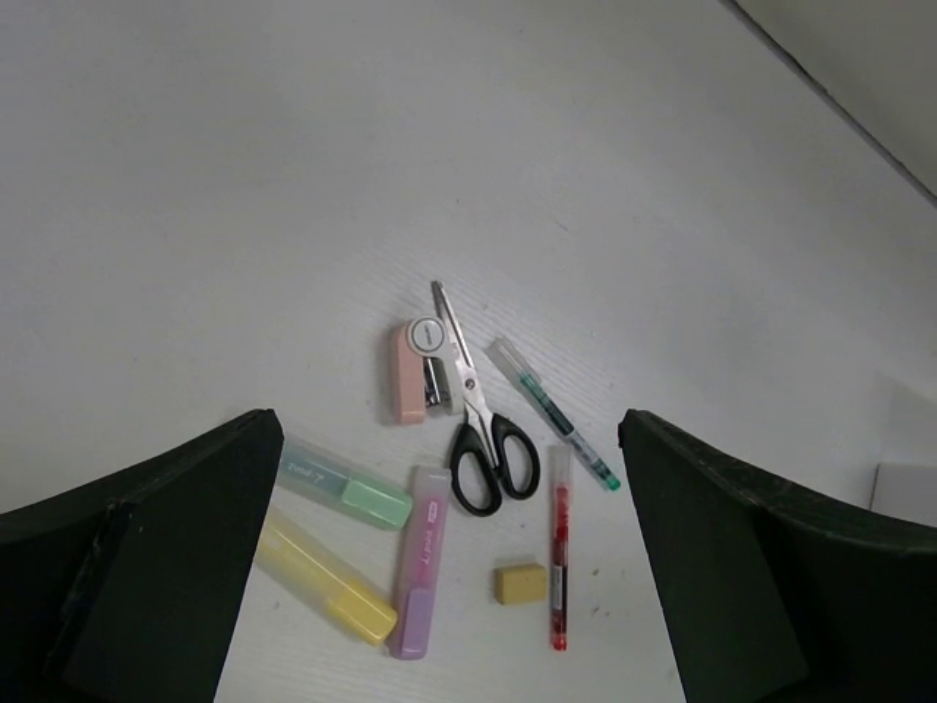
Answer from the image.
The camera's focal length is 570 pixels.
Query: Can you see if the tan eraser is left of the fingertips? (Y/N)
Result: N
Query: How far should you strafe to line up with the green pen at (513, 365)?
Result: Right by 0.034 m
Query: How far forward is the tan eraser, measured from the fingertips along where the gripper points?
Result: Roughly 0.041 m
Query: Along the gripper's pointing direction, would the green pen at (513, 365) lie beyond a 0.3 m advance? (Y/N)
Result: N
